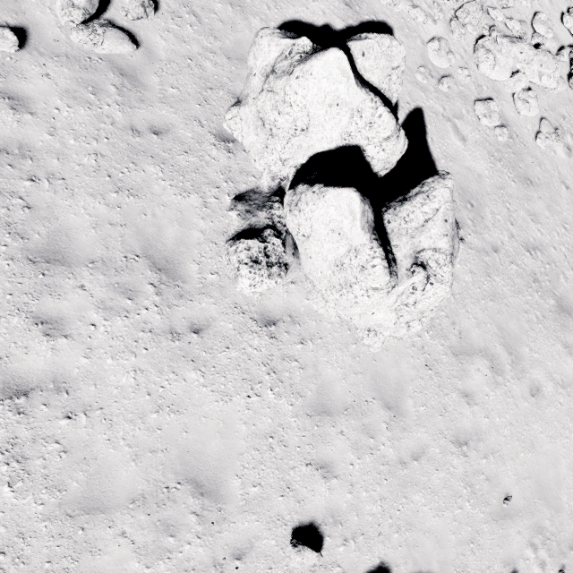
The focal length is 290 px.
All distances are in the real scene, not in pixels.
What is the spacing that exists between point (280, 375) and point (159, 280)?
3041 mm

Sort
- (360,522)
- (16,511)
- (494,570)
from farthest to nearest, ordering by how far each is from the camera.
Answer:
(494,570), (360,522), (16,511)

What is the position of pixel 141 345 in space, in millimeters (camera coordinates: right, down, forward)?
(-2622, 1057, 5164)

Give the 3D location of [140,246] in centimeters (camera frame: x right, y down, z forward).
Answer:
(-279, -76, 546)

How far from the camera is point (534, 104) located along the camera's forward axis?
941 cm

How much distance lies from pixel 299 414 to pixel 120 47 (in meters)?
8.39

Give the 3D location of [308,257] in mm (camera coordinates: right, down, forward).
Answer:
(450, -596, 5871)

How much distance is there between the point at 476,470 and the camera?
283 inches

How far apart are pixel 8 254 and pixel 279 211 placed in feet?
15.6

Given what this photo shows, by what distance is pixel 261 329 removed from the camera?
5906mm

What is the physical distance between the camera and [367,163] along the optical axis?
596cm

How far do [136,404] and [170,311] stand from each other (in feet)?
5.57

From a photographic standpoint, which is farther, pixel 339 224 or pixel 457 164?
pixel 457 164

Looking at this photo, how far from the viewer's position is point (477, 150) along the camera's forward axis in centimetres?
873

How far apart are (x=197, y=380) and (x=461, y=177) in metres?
8.95

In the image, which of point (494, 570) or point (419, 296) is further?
point (494, 570)

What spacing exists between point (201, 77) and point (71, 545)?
29.8 feet

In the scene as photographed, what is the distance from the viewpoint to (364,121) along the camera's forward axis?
5.23 m

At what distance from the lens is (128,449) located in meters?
4.88

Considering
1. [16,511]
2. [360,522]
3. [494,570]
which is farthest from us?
[494,570]

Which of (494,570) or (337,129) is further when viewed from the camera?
(494,570)

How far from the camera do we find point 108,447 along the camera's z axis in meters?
4.80

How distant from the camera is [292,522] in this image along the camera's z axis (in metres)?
5.63
